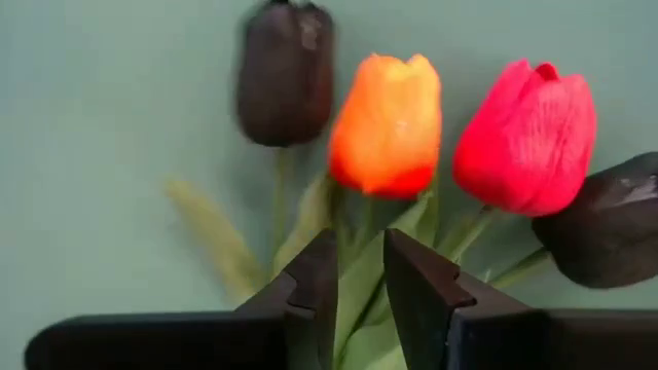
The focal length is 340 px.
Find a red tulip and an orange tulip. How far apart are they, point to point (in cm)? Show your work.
Red tulip: pixel (526, 142), depth ≈ 9.0 cm
Orange tulip: pixel (385, 143), depth ≈ 9.3 cm
Offset in the image plane ≈ 3.8 cm
Depth offset = 9.3 - 9.0 = 0.3 cm
Total distance = √(offset in the image plane² + depth offset²) = √(3.8² + 0.3²) = 3.8 cm
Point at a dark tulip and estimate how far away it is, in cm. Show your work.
Pixel: (599, 236)
Edges: (595, 174), (595, 287)
Span in the image = 287 - 174 = 113 px
Real span ≈ 3.6 cm
Distance from the camera = focal length · real span / span in the image = 340 · 3.6 / 113 = 10.8 cm
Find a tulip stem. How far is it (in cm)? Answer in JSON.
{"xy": [533, 261], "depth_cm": 12.3}
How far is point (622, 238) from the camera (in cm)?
9.8
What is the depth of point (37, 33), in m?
0.133
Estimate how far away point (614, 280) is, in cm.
10.2
